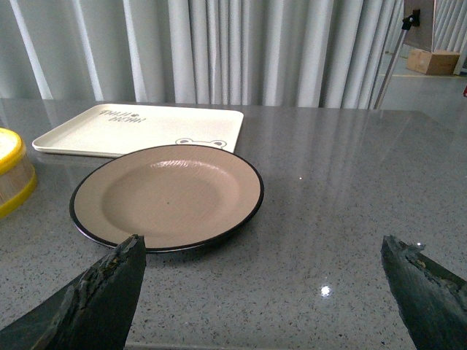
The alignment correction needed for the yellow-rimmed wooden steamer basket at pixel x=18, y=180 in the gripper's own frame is 11.7 inches left and 4.9 inches down.
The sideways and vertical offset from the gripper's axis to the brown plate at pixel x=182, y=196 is 3.0 inches left and 5.6 inches down.
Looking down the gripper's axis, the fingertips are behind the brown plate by 9.6 inches.
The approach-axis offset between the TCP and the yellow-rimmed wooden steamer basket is 10.0 inches.
